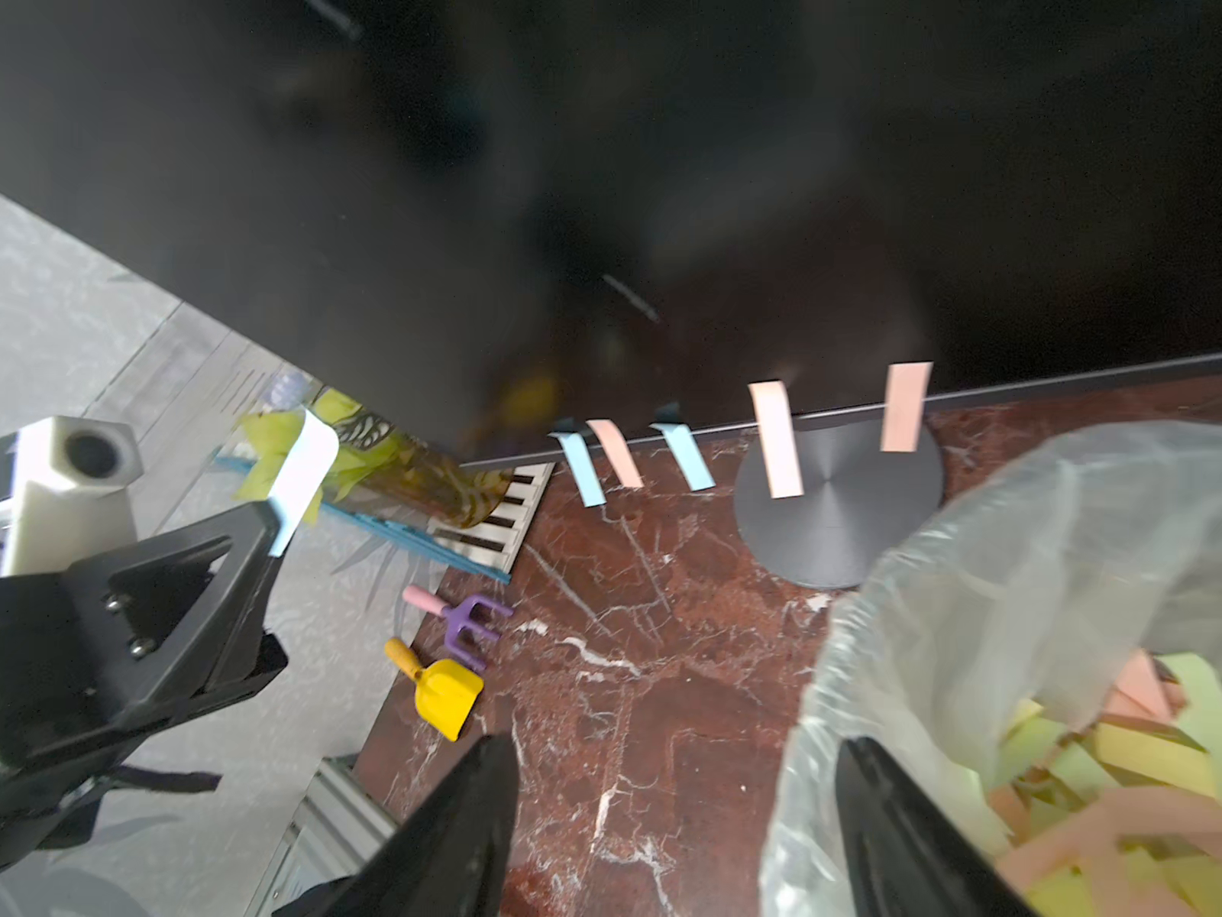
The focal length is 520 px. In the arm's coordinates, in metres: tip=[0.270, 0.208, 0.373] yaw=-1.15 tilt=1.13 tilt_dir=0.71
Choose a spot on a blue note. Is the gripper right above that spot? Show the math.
Blue note: at (676, 431)
Spot straight below the gripper: (828, 790)
Error right in the image ≈ -0.101 m
Error up in the image ≈ 0.218 m
Image right, in the arm's axes = (cos(yaw), sin(yaw)) = (cos(-1.15), sin(-1.15)) = (0.408, -0.913)
Image up, in the arm's axes = (-sin(yaw), cos(yaw)) = (0.913, 0.408)
Move = error right · image right + error up · image up = -0.101 · (0.408, -0.913) + 0.218 · (0.913, 0.408) = (0.158, 0.181) m
Goal = tip + move = (0.270, 0.208) + (0.158, 0.181) = (0.428, 0.389) m
Length of the move = √(0.158² + 0.181²) = 0.240 m
Lined up (within 0.02 m)? 0.240 ≥ 0.02, so no
